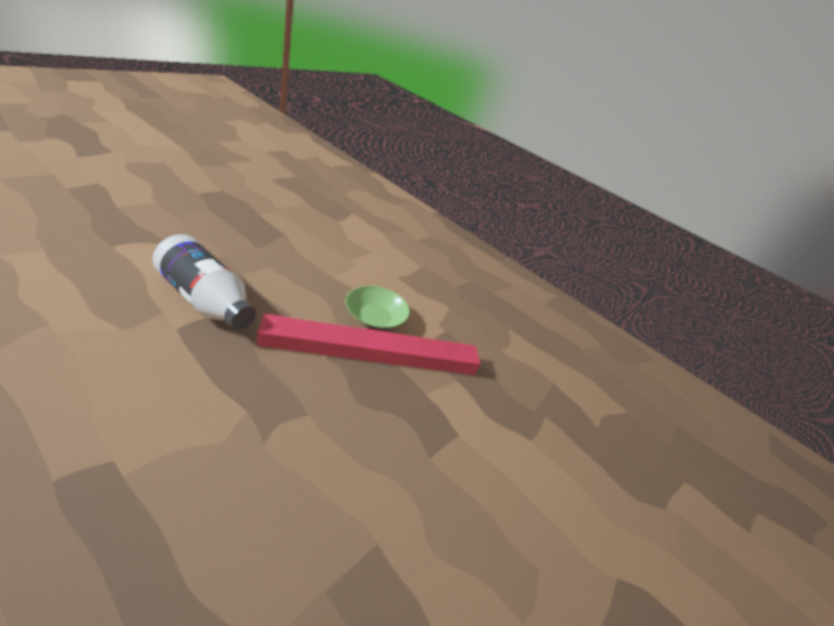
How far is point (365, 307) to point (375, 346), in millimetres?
89
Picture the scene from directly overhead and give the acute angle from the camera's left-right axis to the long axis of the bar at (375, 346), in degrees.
4
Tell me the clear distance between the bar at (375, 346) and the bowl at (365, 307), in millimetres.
8
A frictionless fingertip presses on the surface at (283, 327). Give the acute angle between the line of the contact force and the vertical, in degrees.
0
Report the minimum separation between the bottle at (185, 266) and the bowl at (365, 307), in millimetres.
107
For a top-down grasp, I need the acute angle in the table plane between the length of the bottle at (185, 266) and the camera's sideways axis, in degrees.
40
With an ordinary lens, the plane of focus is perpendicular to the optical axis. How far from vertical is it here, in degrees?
37
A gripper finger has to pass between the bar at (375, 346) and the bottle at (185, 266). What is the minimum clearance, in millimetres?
7
